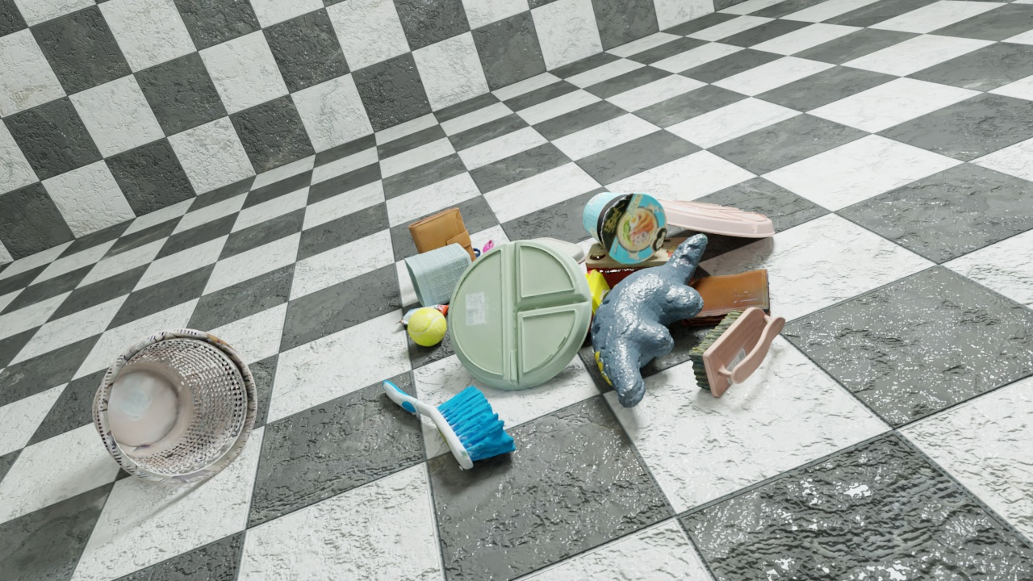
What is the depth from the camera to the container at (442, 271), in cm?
139.9
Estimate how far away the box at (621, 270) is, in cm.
120.1
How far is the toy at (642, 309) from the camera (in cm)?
103.4
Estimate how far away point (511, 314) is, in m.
1.073
